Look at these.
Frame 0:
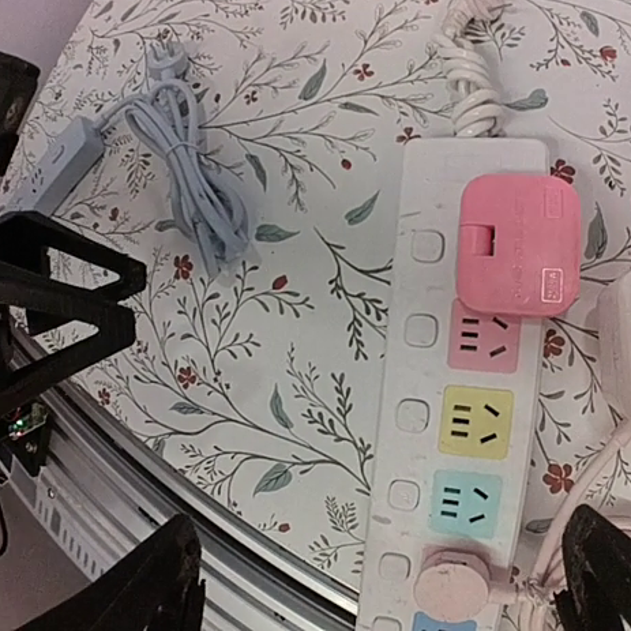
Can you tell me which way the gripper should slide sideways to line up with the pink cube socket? Right
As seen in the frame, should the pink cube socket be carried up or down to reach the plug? Up
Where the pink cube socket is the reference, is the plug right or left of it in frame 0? Left
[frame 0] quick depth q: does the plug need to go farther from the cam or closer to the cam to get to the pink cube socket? Closer
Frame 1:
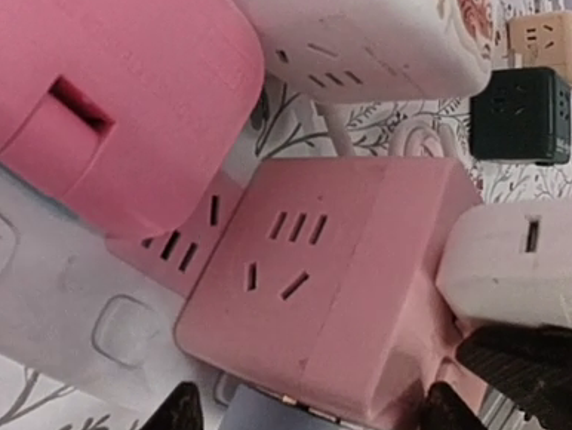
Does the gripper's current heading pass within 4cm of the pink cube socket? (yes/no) Yes
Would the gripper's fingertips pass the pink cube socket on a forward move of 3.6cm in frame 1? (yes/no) Yes
